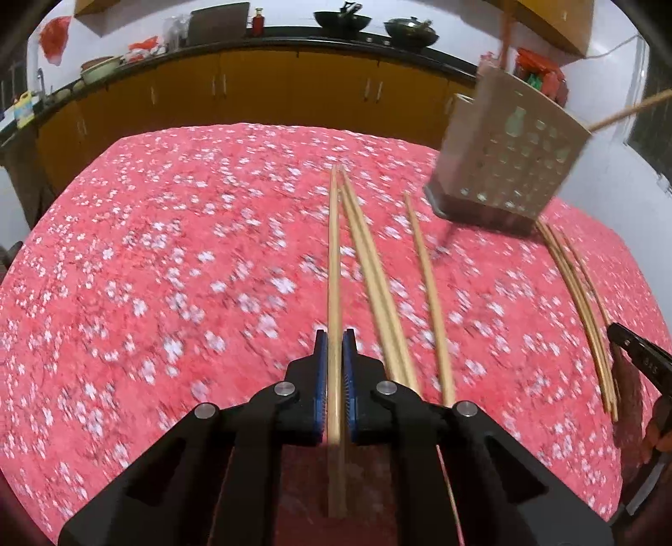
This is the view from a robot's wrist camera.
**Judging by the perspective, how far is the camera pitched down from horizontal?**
51°

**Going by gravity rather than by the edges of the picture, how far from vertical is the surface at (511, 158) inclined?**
3°

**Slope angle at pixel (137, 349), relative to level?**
0°

